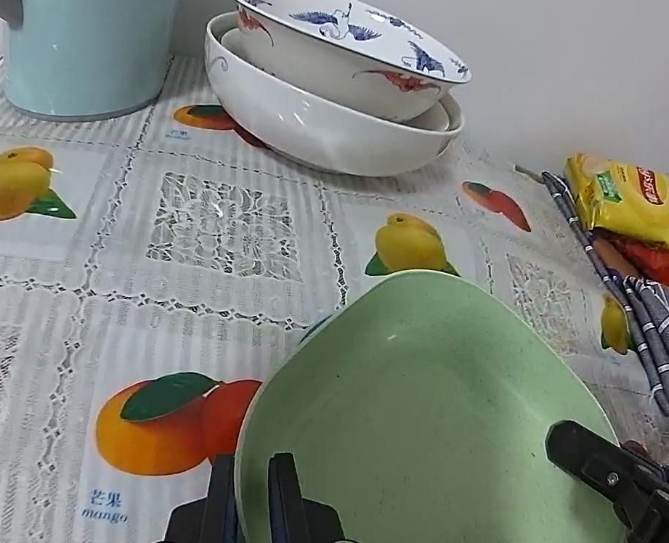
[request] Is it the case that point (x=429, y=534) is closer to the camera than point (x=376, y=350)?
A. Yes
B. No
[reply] A
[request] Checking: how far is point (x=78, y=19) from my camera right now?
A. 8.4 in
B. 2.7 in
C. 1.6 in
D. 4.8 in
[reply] A
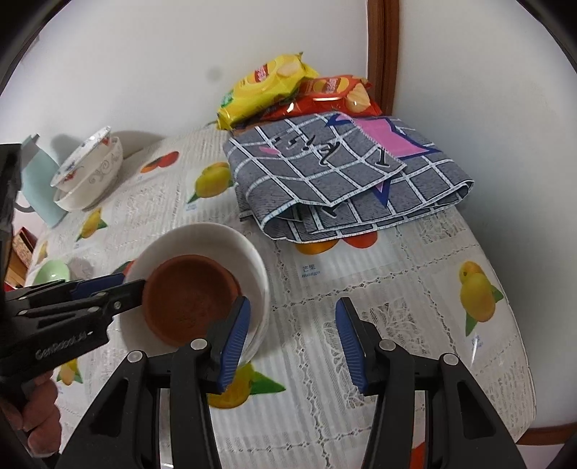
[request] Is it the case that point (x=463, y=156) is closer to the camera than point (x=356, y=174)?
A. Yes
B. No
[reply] B
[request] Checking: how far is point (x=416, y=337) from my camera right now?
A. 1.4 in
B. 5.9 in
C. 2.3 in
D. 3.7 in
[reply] B
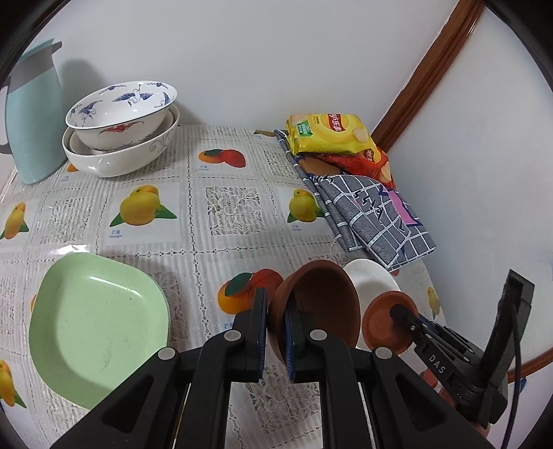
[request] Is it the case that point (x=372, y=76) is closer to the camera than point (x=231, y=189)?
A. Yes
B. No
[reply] B
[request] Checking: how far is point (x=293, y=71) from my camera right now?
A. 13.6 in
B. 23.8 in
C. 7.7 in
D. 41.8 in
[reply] A
